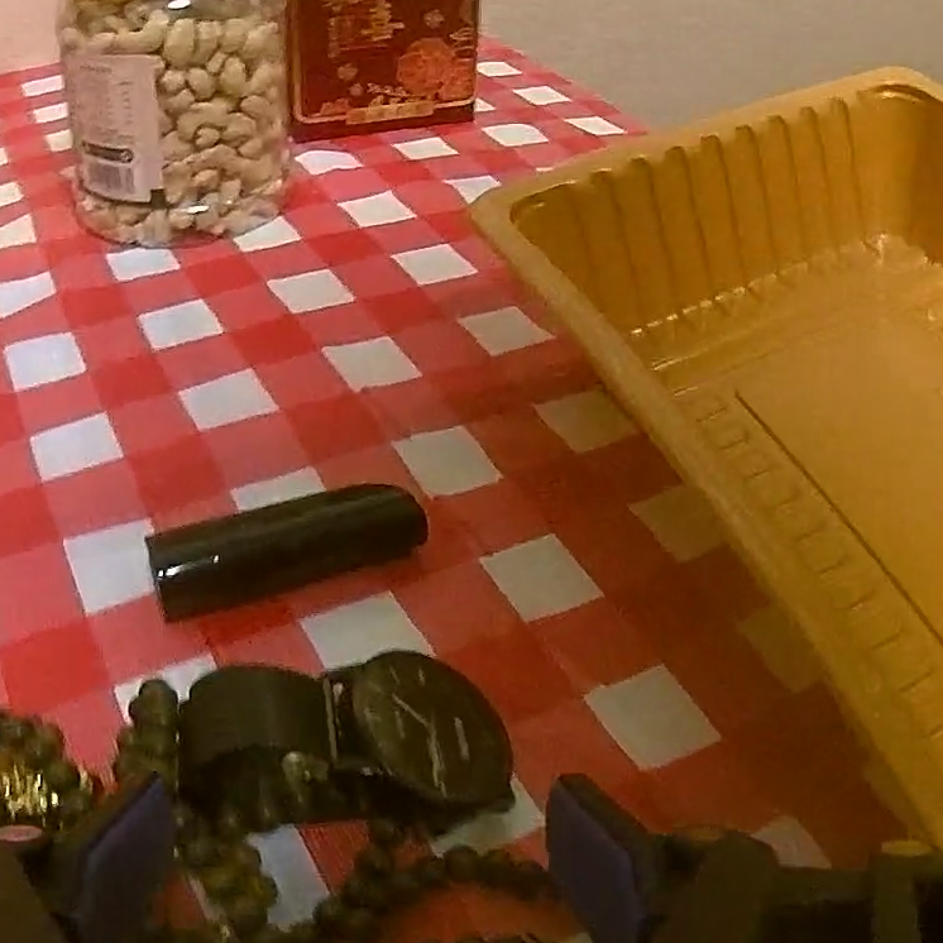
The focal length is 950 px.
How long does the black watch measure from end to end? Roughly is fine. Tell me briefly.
Around 0.07 metres, longest side.

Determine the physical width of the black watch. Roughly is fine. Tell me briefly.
0.03 metres, roughly.

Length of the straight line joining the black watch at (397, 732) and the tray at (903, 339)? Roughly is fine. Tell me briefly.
Best guess: 0.25 metres.

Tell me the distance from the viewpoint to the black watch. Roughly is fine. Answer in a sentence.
I'd estimate 0.20 metres.

